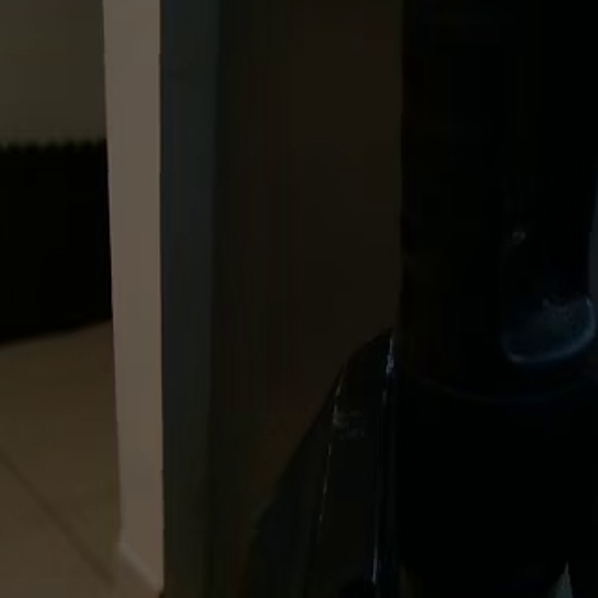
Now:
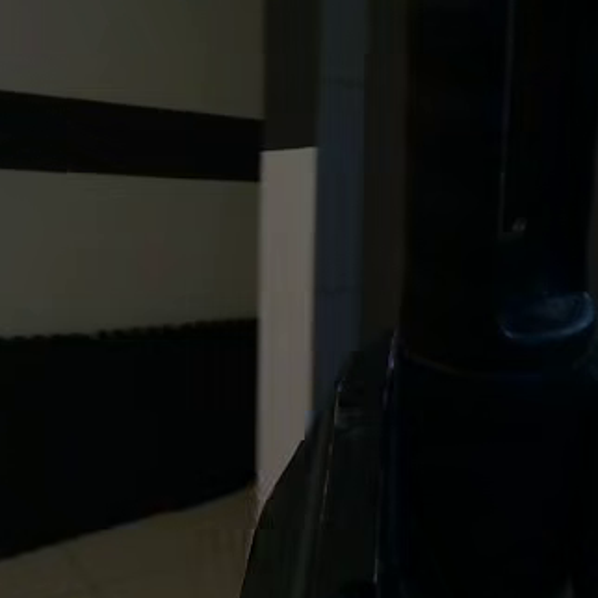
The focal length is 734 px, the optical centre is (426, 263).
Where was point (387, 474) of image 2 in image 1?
on the gripper
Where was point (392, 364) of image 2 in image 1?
on the gripper
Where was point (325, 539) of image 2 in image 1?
on the gripper
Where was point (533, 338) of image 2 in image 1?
on the gripper
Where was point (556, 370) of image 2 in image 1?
on the gripper
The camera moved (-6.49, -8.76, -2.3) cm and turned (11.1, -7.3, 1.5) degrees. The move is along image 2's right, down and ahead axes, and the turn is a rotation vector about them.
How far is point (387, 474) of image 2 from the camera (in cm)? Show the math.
Match in image 1: it moves with the camera, so can't triangulate
Depth ≈ 7.0 cm
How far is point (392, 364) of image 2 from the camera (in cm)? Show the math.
Match in image 1: it moves with the camera, so can't triangulate
Depth ≈ 7.5 cm
